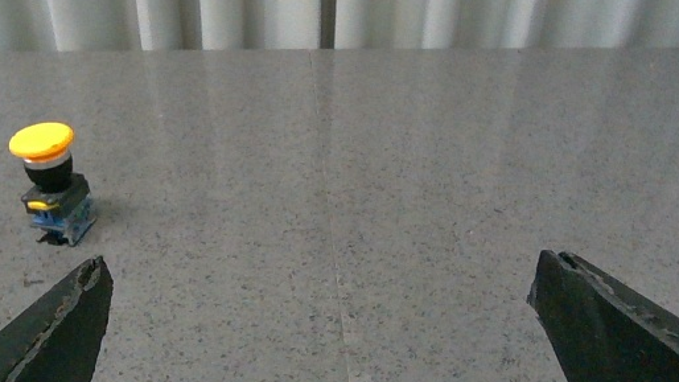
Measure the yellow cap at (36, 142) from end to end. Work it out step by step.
Physical span ≈ 3.8 cm
Endpoints: (9, 142), (71, 142)
Apparent span = 71 − 9 = 62 px
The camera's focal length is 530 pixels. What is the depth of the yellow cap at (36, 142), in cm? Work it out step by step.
Distance from the camera = focal length × physical span / apparent span = 530 × 3.8 / 62 = 32.5 cm
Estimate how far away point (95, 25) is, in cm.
73.0
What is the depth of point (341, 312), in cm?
30.3
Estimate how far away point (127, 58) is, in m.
0.672
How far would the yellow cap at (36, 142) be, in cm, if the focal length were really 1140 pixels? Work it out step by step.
Distance from the camera = focal length × physical span / apparent span = 1140 × 3.8 / 62 = 69.9 cm
